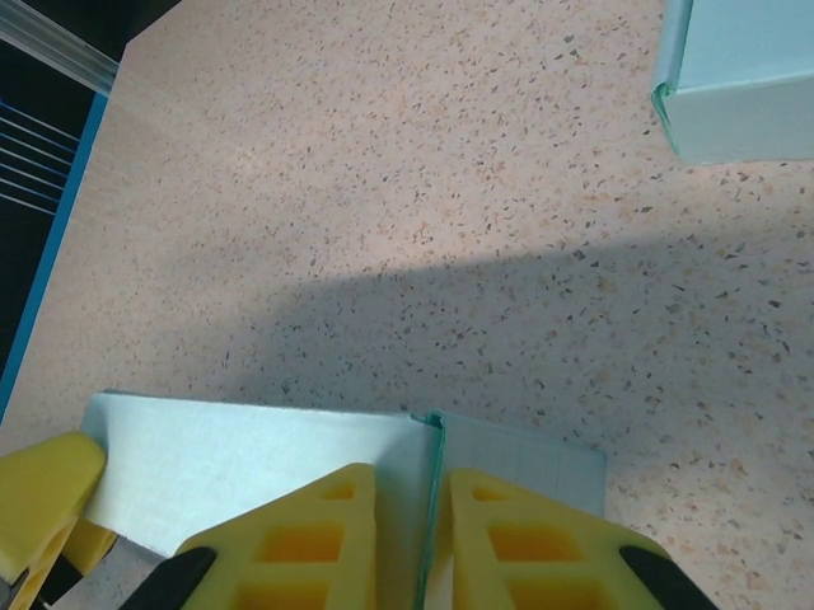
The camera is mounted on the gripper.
Q: What left-right and up-down translation of the end effector aligns it with the pale teal paper box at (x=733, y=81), leaving depth alone? (in cm) Return JSON. Positive means left and up.
A: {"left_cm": -8.7, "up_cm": 6.9}
Q: Question for the scene: gripper goes 5 cm ahead in its facing direction — is the pale teal paper box still beyond it? Return JSON.
A: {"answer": true}
